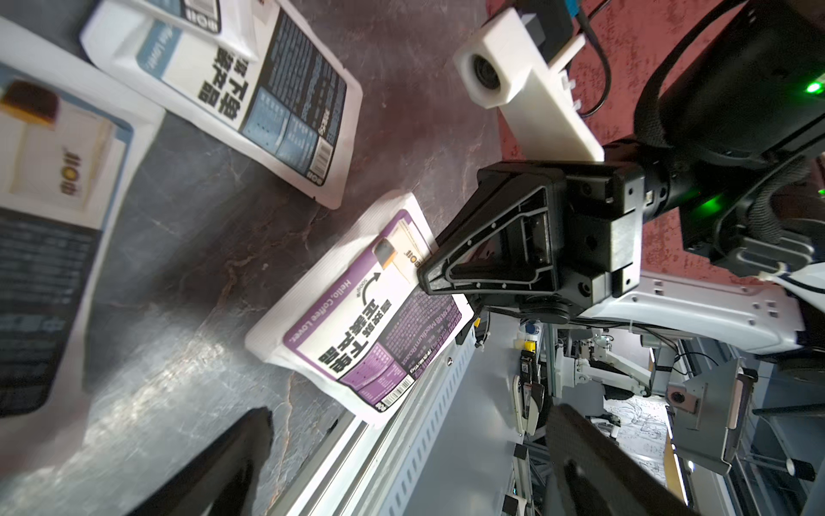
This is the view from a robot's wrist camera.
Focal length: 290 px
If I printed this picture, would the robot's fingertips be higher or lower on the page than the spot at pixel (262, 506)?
higher
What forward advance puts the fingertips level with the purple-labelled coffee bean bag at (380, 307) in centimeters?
6
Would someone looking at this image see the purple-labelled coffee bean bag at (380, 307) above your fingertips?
yes
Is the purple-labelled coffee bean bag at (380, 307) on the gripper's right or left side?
left
